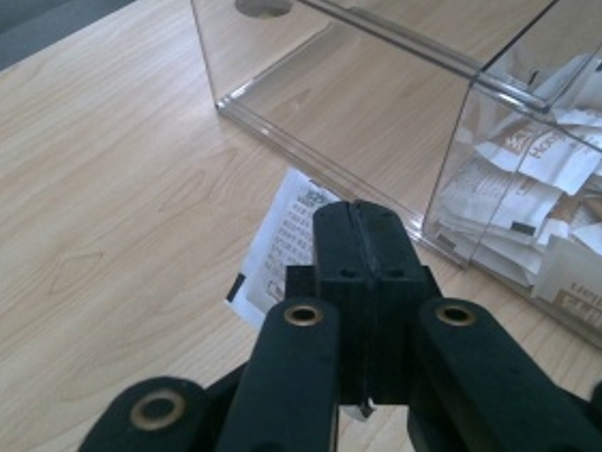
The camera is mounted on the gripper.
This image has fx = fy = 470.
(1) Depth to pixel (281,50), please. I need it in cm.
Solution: 22.0 cm
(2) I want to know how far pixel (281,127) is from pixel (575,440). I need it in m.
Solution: 0.236 m
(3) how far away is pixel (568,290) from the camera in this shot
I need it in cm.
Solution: 19.9 cm
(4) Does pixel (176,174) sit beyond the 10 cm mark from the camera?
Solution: Yes
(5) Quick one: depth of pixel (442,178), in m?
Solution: 0.212 m
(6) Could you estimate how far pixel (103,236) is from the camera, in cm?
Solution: 25.4 cm
